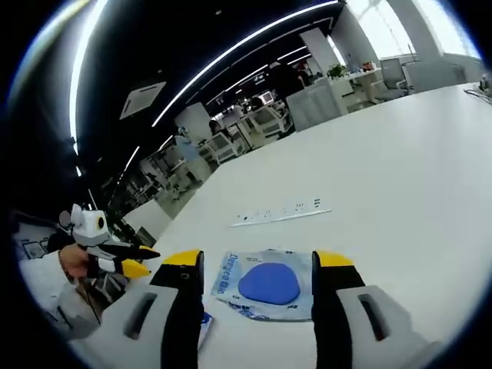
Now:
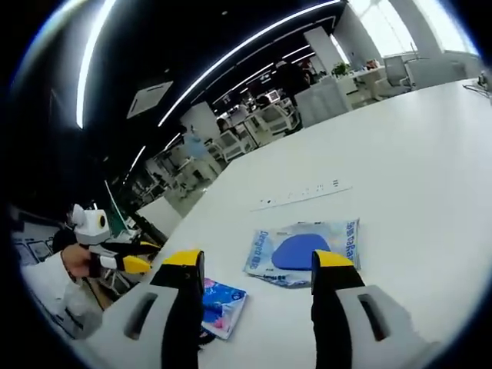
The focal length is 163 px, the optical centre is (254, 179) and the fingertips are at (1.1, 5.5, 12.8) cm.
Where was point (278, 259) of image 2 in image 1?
[245, 288]
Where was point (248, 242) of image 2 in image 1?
[218, 264]
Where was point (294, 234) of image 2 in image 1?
[264, 261]
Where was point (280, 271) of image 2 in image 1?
[246, 301]
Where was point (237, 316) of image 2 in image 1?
[202, 340]
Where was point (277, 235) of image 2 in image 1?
[247, 260]
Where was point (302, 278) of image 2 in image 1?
[264, 313]
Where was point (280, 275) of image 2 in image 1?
[245, 305]
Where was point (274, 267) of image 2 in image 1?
[240, 295]
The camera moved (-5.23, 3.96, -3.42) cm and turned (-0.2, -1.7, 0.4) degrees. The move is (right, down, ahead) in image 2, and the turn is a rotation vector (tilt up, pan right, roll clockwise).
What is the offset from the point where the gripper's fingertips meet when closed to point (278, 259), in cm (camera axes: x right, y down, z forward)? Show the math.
In image 1: (245, 288)
Lens distortion: too large to triangulate
Estimated depth ~ 27.1 cm
Right of the camera ~ 4.5 cm
Down from the camera ~ 14.7 cm
From the fingertips = (right, down, depth) - fingertips = (4.5, 14.7, 27.1) - (1.1, 5.5, 12.8) = (3.4, 9.2, 14.3) cm
Between the fingers? no
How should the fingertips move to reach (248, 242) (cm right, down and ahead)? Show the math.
In image 1: (218, 264)
Lens distortion: too large to triangulate
Estimated depth ~ 37.5 cm
Right of the camera ~ -1.4 cm
Down from the camera ~ 15.4 cm
From the fingertips = (right, down, depth) - fingertips = (-1.4, 15.4, 37.5) - (1.1, 5.5, 12.8) = (-2.5, 9.9, 24.7) cm
Between the fingers? no
